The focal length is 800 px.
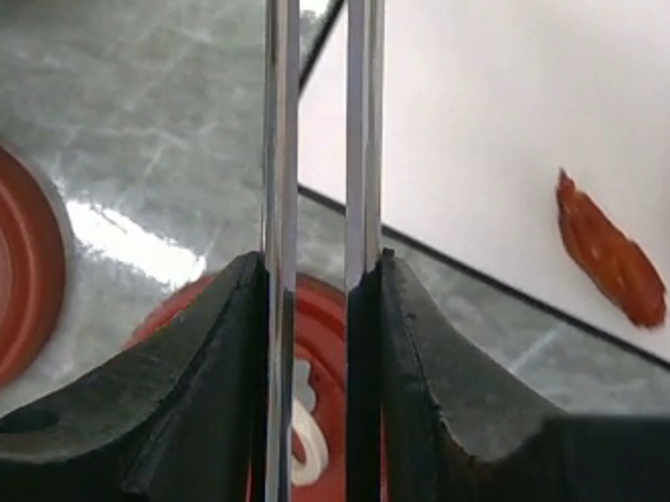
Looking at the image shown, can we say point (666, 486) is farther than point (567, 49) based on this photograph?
No

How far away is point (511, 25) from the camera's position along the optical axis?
0.282m

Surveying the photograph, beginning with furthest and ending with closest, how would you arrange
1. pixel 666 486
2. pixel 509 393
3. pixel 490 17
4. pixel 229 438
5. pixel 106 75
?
pixel 106 75 > pixel 490 17 > pixel 229 438 > pixel 509 393 > pixel 666 486

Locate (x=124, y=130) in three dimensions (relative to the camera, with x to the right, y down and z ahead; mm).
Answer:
(-81, -47, 306)

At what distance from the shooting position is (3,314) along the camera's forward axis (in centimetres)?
30.5

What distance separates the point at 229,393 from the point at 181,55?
0.723 ft

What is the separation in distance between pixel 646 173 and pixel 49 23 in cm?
23.2

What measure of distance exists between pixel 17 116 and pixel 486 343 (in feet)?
0.665

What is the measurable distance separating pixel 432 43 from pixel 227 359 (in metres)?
0.204

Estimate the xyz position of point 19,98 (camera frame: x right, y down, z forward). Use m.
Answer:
(-0.122, -0.059, 0.305)

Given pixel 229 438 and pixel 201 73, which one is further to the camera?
pixel 201 73

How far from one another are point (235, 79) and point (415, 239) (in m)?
0.092

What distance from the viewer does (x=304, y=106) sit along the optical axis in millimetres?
279

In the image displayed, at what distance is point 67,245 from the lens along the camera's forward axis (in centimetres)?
31.4

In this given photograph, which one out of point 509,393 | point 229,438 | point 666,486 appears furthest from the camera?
point 229,438

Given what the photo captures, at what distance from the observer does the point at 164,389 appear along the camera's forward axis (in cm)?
8.6

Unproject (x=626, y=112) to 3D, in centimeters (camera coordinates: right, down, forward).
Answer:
(10.7, -5.1, 28.7)

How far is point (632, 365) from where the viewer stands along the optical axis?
0.314 m

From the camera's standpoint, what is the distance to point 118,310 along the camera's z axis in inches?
12.51

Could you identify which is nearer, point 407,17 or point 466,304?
point 407,17

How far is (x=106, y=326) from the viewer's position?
1.047ft

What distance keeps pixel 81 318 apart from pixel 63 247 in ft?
0.095

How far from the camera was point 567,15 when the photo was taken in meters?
0.281
